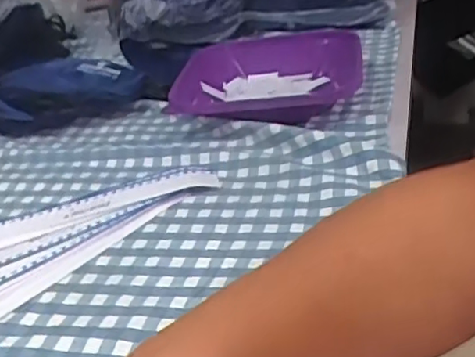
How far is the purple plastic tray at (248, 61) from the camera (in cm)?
58.3
